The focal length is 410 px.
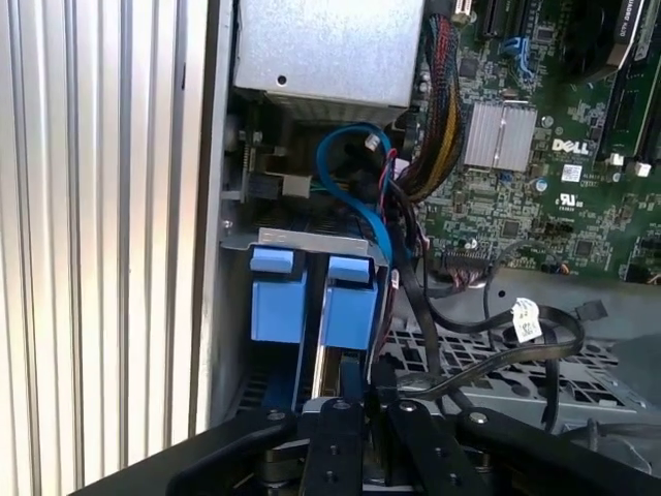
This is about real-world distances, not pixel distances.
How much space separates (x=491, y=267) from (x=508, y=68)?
0.453 ft

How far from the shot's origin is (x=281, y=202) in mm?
217

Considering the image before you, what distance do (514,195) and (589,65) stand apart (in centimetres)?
9.3

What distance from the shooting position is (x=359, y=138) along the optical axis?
22.0cm

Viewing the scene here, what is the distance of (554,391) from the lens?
239 millimetres

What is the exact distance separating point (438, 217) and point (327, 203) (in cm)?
10.5

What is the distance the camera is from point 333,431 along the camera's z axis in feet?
0.324

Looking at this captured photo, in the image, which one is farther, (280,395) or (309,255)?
(280,395)

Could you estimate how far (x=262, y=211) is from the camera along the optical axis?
0.638 ft

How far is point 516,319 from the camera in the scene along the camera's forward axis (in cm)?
20.5

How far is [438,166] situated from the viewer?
8.58 inches

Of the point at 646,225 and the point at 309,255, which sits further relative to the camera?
the point at 646,225

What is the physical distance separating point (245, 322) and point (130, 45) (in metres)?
0.224

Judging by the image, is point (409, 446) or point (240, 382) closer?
point (409, 446)

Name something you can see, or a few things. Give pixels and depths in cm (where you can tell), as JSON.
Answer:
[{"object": "green motherboard", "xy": [577, 213], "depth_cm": 29.5}, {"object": "white tag", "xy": [525, 318], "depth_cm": 20.5}, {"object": "black cable", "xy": [485, 327]}]

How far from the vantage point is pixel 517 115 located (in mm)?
270

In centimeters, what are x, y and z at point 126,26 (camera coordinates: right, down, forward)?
(-15.0, -16.6, 29.5)

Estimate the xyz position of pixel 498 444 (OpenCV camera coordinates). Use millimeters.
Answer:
(40, 45, 96)
